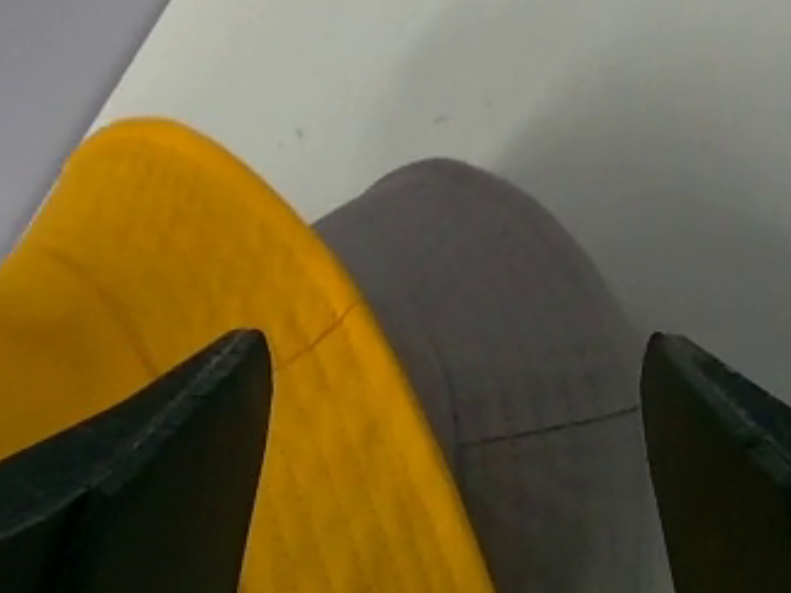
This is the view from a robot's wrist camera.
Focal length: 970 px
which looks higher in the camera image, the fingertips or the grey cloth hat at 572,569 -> the fingertips
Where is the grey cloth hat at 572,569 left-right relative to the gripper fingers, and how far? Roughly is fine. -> 1in right
